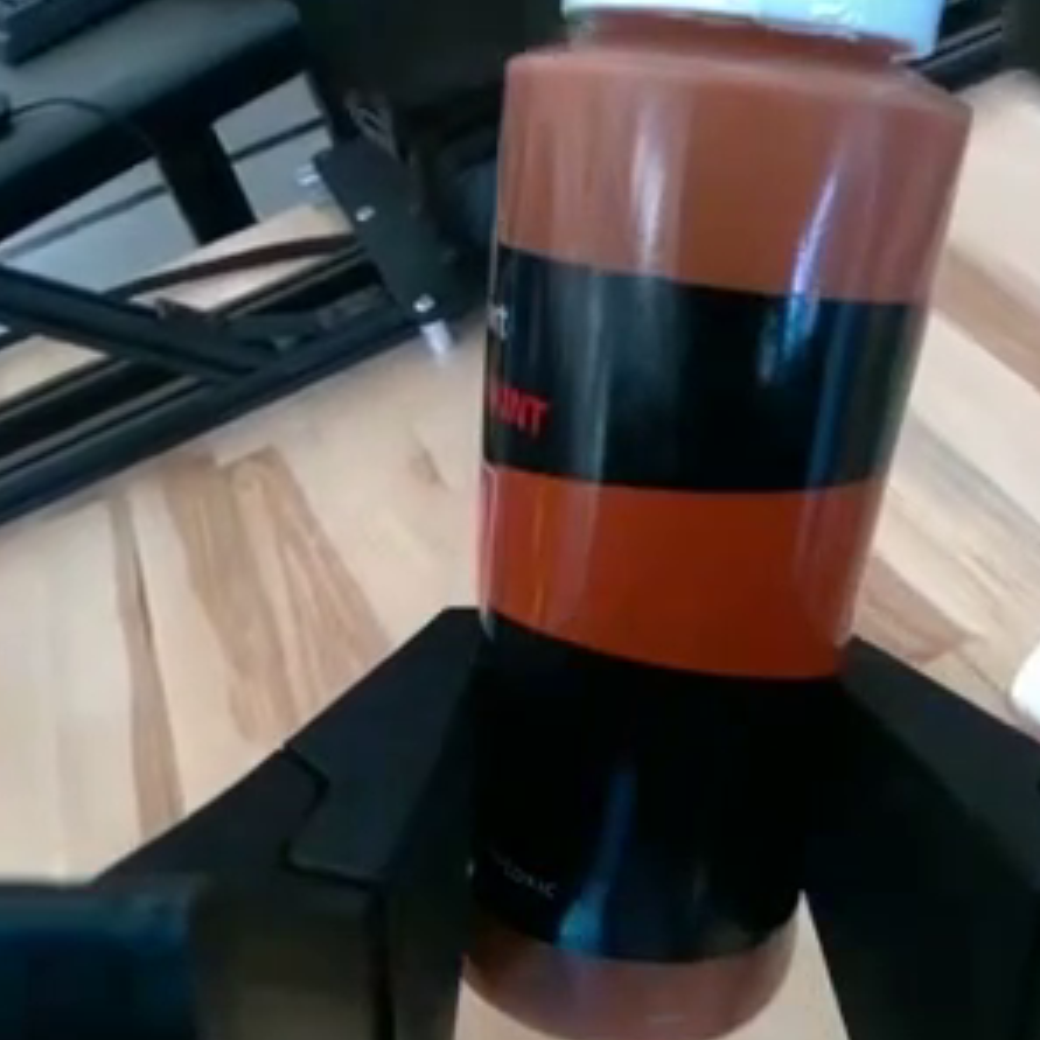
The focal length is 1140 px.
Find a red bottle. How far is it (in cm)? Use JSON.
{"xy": [730, 145], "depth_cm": 7.2}
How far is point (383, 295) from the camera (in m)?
0.562
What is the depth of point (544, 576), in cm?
8.5
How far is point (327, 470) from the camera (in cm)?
50.9
